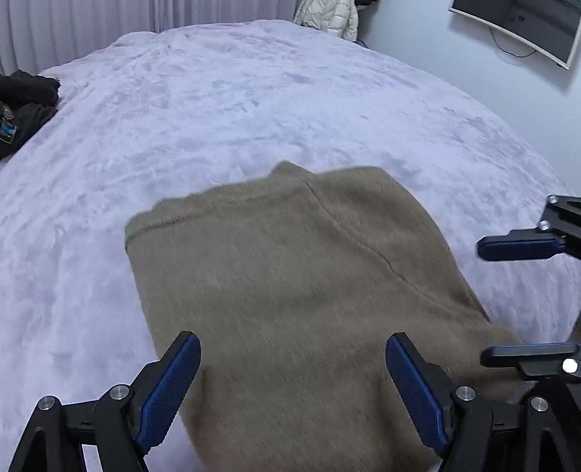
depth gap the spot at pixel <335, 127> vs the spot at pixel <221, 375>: 0.26 metres
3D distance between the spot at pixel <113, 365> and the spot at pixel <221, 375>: 0.09 metres
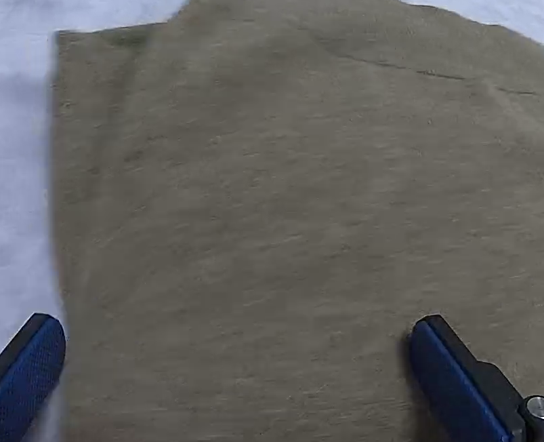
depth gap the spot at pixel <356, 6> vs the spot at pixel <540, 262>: 0.07 metres
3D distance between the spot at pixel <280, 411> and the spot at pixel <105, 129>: 0.11 metres
